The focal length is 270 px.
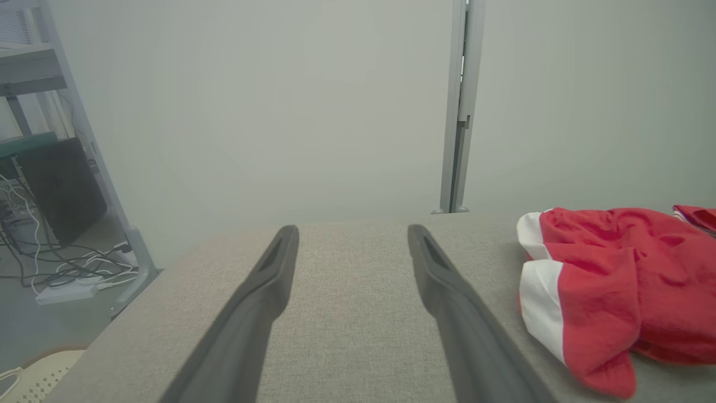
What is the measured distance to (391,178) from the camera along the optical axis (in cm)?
78.1

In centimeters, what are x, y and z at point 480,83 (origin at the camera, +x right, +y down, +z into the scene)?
(31.0, -32.8, 68.2)

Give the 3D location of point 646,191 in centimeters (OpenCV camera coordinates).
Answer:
(87.5, -6.9, 79.2)

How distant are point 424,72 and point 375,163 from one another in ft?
0.834

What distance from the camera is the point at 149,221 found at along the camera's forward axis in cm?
84.3

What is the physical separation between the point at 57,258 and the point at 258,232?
1368 millimetres

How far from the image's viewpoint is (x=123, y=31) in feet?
2.035

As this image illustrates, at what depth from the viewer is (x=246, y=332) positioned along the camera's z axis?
6.4cm

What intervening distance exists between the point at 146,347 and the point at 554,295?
37.8 cm

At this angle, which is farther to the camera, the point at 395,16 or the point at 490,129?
the point at 490,129

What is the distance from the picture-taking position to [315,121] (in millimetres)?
715

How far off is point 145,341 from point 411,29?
2.442 ft

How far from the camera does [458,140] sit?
754mm

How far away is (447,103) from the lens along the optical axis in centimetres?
69.8

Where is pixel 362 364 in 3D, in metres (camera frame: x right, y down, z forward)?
(0.005, 0.125, 0.228)

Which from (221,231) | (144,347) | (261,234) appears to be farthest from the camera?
(221,231)

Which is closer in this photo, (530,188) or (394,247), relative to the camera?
(394,247)

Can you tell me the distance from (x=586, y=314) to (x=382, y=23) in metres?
0.675

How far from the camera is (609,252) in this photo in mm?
226

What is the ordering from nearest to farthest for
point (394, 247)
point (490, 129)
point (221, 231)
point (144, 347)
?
1. point (144, 347)
2. point (394, 247)
3. point (490, 129)
4. point (221, 231)

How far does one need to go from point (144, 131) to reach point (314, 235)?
626 mm

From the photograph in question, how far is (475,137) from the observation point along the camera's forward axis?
74.1 centimetres

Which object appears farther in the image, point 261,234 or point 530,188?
point 530,188
